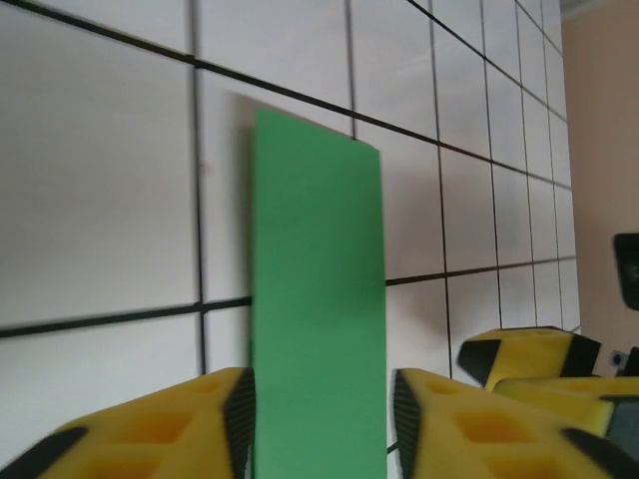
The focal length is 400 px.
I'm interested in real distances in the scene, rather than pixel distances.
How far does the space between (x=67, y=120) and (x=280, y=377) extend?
0.132 meters

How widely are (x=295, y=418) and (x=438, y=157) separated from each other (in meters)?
0.212

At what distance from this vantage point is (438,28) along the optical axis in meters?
0.311

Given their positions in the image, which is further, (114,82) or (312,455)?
(312,455)

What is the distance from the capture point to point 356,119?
232 millimetres

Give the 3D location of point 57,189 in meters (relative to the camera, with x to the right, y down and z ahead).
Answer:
(-0.083, -0.017, 0.124)

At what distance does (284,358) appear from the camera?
7.24 inches

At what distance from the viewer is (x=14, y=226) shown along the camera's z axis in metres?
0.116

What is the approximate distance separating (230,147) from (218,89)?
0.081 ft

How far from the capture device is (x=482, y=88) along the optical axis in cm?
36.6

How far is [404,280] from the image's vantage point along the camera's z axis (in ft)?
0.847

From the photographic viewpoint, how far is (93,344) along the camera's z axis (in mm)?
129

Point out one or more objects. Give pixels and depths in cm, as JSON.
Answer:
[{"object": "paper", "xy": [318, 300], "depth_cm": 20.2}]

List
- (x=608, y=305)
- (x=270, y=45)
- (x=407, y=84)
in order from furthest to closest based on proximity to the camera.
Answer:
(x=608, y=305) → (x=407, y=84) → (x=270, y=45)

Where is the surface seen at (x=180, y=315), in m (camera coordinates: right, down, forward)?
(-0.052, 0.028, 0.150)

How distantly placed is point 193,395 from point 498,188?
1.223ft

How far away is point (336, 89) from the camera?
0.725 ft

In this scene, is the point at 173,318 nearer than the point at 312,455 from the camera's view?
Yes
